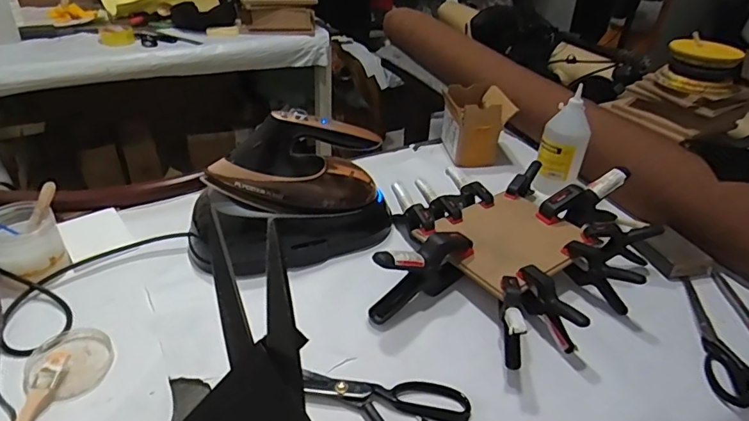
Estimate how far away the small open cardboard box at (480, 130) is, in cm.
102.0
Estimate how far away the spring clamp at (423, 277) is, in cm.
64.8
